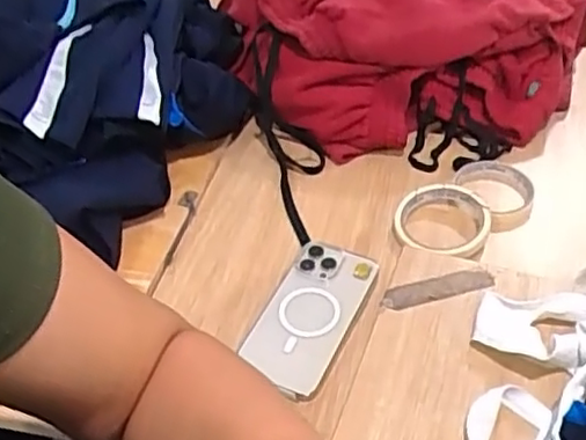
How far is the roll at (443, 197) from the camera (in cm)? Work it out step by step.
Edges: (392, 220), (491, 220)
Physical span parallel to the image plane ≈ 10.0 cm
Span in the image = 491 − 392 = 99 px
Focal length ≈ 730 px
Distance = focal length × physical span ÷ span in the image = 730 × 10.0 ÷ 99 = 73.7 cm
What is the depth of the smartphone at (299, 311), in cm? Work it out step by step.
Edges: (362, 256), (281, 390)
Physical span parallel to the image plane ≈ 14.1 cm
Span in the image = √((362 − 281)² + (390 − 256)²) = 157 px
Distance = focal length × physical span ÷ span in the image = 730 × 14.1 ÷ 157 = 65.6 cm
